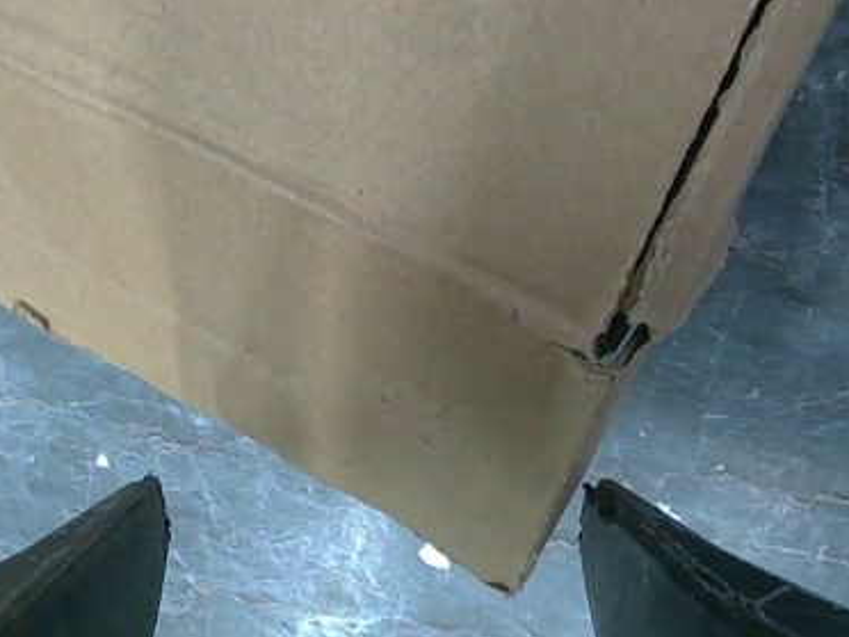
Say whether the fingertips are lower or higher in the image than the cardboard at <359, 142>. lower
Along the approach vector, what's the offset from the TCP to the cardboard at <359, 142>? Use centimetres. 0.8 cm
